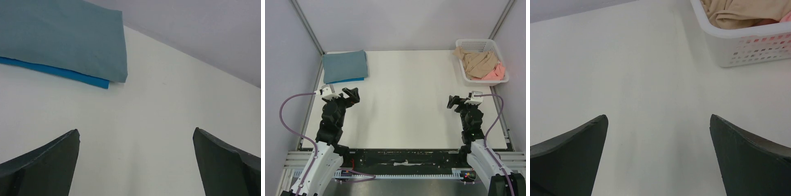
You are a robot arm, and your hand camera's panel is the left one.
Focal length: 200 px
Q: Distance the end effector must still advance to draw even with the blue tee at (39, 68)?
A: approximately 22.1 cm
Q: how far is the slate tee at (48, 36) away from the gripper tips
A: approximately 32.4 cm
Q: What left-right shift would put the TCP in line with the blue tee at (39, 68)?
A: left by 18.8 cm
